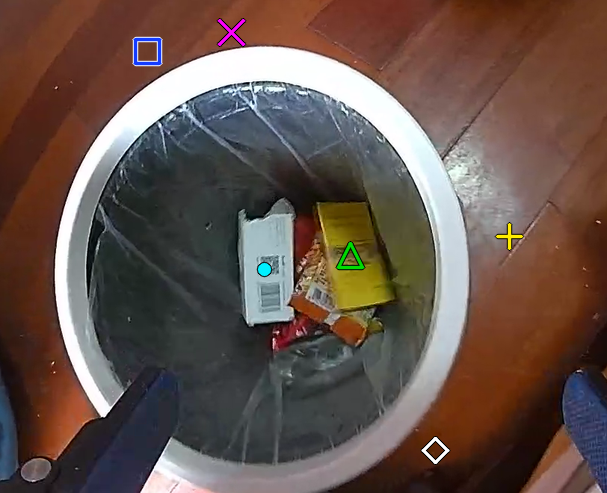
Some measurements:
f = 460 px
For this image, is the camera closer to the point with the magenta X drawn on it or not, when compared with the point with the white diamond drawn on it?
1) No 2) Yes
1) No
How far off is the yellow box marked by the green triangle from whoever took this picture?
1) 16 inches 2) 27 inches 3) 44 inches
1) 16 inches
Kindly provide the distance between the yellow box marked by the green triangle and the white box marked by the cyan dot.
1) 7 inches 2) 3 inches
2) 3 inches
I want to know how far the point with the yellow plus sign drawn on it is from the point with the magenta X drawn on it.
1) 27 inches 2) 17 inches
2) 17 inches
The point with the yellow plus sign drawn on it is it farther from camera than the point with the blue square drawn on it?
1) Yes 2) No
2) No
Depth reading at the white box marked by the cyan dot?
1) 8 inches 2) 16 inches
2) 16 inches
